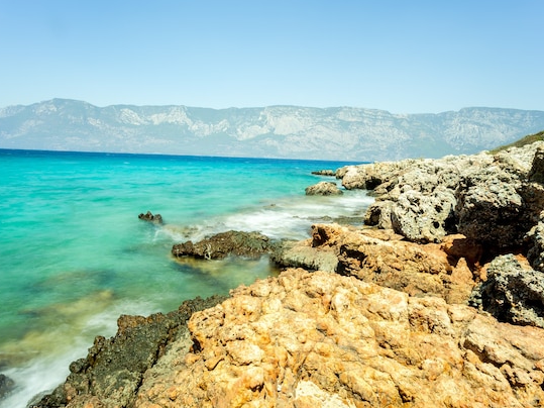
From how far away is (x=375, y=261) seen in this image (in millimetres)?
7792

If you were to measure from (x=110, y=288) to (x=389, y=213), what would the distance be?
11350mm

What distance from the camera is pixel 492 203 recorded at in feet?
22.1

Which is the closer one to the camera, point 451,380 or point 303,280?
point 451,380

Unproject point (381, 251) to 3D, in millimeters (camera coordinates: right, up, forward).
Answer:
(2725, -1201, 7839)

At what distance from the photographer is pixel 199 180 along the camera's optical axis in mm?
49776

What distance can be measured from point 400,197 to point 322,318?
7.47 metres

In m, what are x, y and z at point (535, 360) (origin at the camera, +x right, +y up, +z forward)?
(3.33, -1.97, 3.88)

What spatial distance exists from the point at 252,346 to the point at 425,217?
7.67 metres

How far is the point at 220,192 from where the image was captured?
35394mm

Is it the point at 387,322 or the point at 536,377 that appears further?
the point at 387,322

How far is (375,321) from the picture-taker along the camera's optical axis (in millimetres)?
4745

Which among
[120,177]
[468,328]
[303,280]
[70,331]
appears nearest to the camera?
[468,328]

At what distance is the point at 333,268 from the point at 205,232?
902 centimetres

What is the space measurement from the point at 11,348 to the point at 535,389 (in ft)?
32.3

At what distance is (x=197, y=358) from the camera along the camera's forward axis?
4.73 m

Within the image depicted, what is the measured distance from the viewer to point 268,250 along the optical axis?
13.7 meters

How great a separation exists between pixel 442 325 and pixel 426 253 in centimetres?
309

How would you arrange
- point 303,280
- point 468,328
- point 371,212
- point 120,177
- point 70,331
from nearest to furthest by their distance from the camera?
point 468,328 → point 303,280 → point 70,331 → point 371,212 → point 120,177

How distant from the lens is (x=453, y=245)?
303 inches

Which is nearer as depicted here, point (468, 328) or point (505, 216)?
point (468, 328)

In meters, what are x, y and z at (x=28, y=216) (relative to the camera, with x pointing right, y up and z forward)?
(-15.72, -0.83, 21.29)

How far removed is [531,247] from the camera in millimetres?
5770
